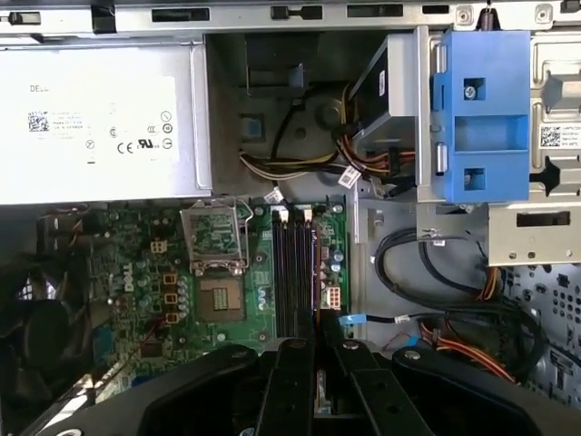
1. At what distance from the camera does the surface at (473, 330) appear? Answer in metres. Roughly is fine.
0.34 m from the camera.
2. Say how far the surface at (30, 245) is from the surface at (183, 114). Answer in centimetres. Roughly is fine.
Around 16 cm.
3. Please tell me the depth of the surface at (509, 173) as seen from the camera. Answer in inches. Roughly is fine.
7 in or so.
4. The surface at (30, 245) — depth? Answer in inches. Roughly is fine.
Looks like 10 in.
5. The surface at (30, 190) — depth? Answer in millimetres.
Approximately 181 mm.
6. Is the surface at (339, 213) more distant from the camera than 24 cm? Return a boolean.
true
